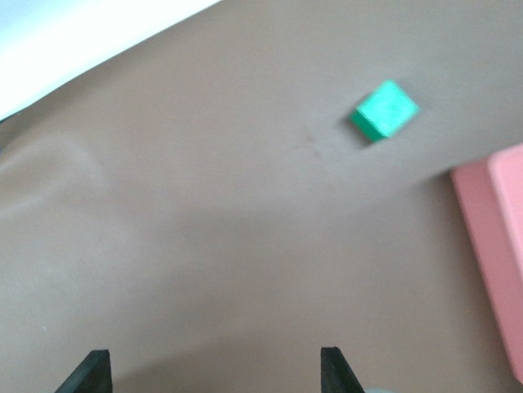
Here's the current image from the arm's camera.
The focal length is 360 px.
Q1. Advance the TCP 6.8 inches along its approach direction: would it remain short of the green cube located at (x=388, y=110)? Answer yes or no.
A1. Yes.

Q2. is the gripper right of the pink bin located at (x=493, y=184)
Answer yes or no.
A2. No.

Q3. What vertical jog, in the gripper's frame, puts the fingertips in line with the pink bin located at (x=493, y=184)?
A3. The up/down offset of the pink bin located at (x=493, y=184) from the tool axis, in the gripper frame, is 7.5 centimeters up.

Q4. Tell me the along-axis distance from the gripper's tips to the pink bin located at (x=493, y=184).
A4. Along the gripper's pointing direction, the pink bin located at (x=493, y=184) lies ahead of the fingertips by 20.7 centimeters.

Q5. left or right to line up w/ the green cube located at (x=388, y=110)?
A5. The green cube located at (x=388, y=110) lies to the gripper's right.

